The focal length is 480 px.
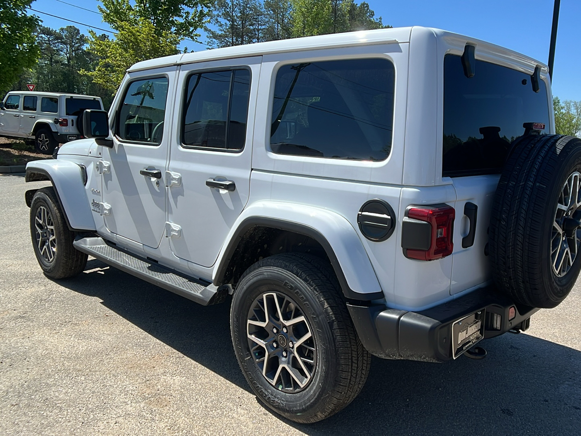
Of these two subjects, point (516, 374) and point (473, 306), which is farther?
point (516, 374)

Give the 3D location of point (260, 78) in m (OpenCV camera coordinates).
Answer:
(-0.18, -0.87, 3.01)

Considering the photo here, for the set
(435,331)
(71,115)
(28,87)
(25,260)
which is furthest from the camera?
(28,87)

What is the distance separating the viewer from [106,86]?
20222 mm

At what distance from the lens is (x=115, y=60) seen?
702 inches

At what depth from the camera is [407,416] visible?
287cm

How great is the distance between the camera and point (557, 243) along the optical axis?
9.01 feet

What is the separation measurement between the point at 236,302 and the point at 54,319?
2.11 m

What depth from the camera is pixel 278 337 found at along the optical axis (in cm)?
280

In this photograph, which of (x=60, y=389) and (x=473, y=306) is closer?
(x=473, y=306)

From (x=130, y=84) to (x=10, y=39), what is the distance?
13314mm

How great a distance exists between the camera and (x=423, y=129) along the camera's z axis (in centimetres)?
230

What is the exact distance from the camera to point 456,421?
282cm

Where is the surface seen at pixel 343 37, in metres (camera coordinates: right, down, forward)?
(0.29, -0.98, 2.58)

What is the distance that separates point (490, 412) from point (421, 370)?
605 millimetres

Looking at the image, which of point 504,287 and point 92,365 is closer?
point 504,287

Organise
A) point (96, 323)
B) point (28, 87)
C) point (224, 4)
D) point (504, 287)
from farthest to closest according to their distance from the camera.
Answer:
point (224, 4), point (28, 87), point (96, 323), point (504, 287)

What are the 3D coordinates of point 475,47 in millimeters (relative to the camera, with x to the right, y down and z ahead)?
(1015, -932, 2578)

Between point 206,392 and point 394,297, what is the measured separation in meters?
1.48

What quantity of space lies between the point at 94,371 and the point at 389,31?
287cm

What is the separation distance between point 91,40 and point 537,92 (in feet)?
66.1

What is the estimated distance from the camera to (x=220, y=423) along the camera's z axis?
9.18 feet

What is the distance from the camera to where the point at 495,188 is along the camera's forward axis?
8.84 feet
